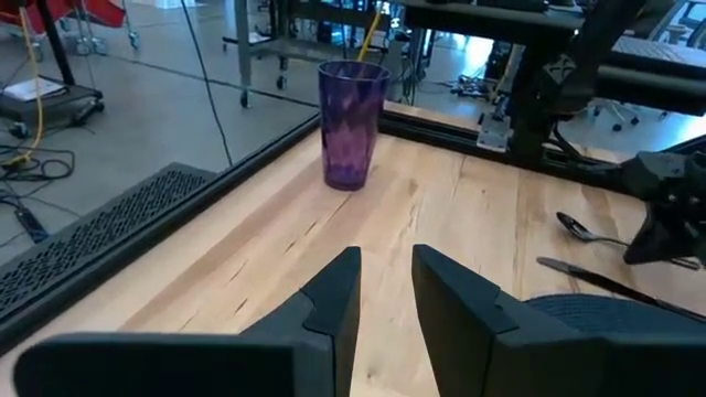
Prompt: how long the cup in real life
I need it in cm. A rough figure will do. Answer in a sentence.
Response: My estimate is 17 centimeters.

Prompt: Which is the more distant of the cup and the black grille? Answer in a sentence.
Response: That's the black grille.

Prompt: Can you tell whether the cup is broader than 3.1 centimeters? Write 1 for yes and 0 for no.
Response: 1

